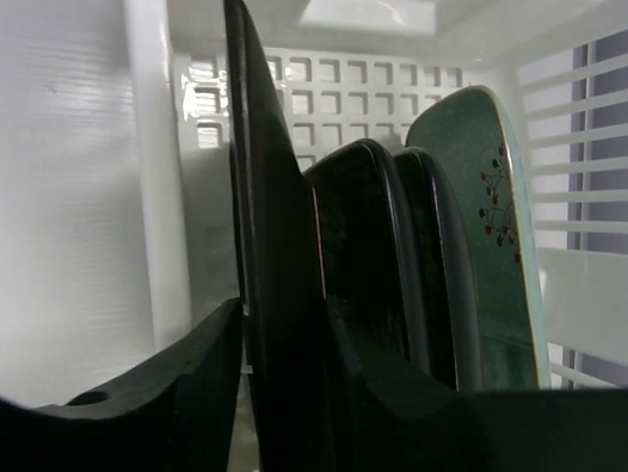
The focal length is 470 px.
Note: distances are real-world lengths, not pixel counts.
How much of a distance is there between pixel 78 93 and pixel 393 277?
0.735 ft

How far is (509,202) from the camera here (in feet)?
0.835

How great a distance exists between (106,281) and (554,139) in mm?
311

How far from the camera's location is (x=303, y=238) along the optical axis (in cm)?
14.4

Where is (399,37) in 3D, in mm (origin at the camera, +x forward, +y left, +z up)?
(321, -57, 133)

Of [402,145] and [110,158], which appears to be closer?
[110,158]

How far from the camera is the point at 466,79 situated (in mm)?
370

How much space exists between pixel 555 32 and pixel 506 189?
13.6cm

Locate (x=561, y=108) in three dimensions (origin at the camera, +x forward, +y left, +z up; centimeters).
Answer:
(32.5, -16.8, 8.7)

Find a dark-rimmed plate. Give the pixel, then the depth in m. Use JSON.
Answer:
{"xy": [262, 172], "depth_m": 0.114}

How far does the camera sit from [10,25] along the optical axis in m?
0.253

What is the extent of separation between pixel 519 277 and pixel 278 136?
0.173 meters

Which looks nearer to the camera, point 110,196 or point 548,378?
point 548,378

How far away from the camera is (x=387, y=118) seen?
0.350 meters

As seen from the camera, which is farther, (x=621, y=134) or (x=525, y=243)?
(x=621, y=134)

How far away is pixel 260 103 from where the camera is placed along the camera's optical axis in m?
0.117

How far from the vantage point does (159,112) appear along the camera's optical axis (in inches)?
5.46

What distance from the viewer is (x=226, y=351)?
0.111 m

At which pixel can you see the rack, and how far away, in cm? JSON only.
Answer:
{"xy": [357, 89], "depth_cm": 33.8}

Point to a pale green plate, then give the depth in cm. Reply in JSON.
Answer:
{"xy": [488, 220], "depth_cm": 28.6}
